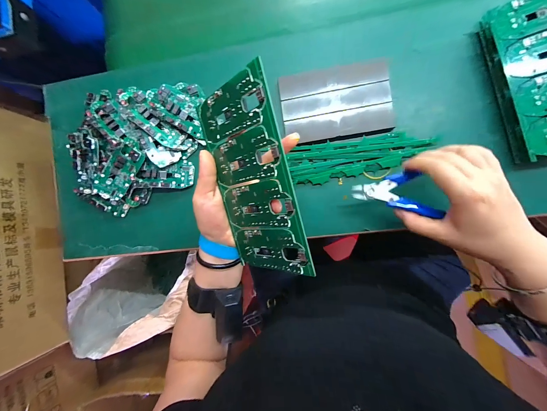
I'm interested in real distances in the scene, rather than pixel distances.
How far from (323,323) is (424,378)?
11.1cm

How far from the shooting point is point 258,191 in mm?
231

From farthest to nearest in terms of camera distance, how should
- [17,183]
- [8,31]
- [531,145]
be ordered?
[17,183] → [8,31] → [531,145]

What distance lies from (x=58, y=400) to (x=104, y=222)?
0.522 m

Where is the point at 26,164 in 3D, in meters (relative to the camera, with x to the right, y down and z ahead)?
(-0.513, -0.084, 0.487)

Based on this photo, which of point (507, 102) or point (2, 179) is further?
point (2, 179)

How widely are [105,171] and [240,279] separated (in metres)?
0.254

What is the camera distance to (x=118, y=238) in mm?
382

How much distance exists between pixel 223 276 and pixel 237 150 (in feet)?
0.544

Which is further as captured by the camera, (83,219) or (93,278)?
(93,278)

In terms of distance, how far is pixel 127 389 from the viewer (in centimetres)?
58.7

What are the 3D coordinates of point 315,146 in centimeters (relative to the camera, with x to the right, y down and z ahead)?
(6.0, -8.3, 33.1)

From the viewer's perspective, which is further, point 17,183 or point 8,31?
point 17,183

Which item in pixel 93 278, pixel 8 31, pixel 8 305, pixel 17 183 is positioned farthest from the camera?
pixel 93 278

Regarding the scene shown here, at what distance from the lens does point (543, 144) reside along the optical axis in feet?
0.907

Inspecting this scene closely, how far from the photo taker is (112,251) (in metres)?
0.382

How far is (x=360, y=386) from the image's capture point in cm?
26.2

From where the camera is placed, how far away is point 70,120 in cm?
38.5

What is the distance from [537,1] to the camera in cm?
27.2

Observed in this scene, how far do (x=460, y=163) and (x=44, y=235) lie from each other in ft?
2.354

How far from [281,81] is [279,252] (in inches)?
10.03

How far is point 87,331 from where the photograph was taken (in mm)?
602

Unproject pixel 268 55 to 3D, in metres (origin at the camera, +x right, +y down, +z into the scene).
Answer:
(-0.008, -0.243, 0.380)
